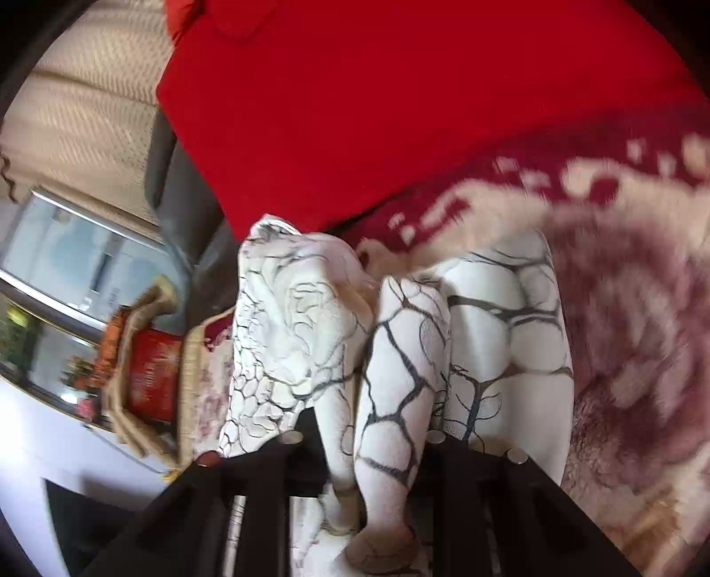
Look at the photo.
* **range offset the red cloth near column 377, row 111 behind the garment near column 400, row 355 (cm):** 12.8
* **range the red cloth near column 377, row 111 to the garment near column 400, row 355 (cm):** 24.5
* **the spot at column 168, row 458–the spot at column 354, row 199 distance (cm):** 89.2
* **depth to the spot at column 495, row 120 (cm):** 16.5
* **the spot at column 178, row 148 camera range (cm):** 42.0
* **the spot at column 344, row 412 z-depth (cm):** 8.1
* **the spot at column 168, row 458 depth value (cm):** 60.2
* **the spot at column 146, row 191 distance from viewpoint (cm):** 60.6
